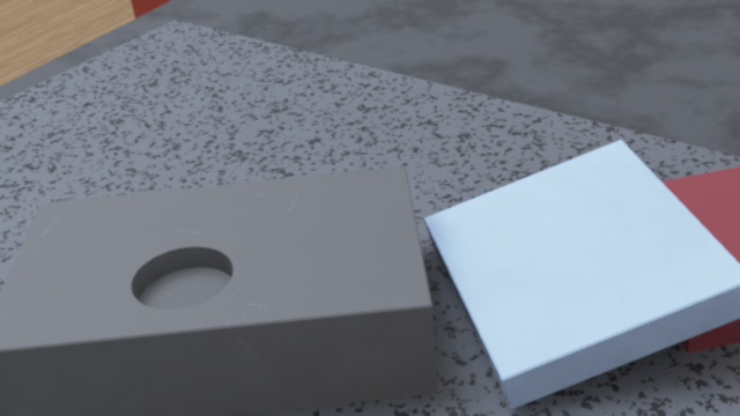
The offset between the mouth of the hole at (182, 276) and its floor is 8 mm.
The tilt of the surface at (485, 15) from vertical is 90°.
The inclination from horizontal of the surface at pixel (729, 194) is 0°.
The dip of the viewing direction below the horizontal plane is 33°.
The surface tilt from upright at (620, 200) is 76°.
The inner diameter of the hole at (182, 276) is 31 mm.
